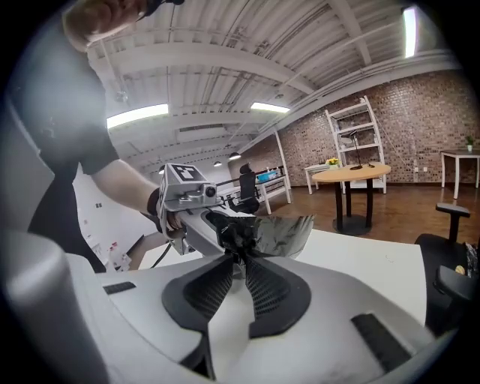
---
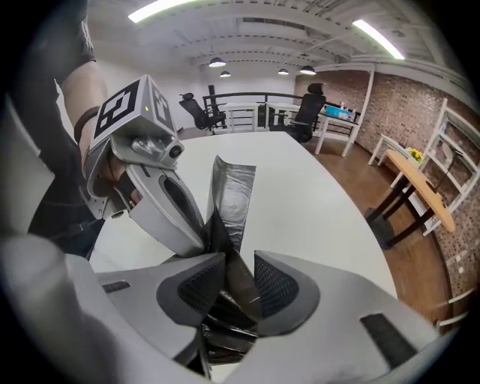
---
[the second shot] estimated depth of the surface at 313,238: 0.15 metres
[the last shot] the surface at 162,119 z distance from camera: 0.09 metres
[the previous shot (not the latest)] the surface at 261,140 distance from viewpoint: 4.83 metres
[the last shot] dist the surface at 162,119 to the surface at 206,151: 0.29 metres
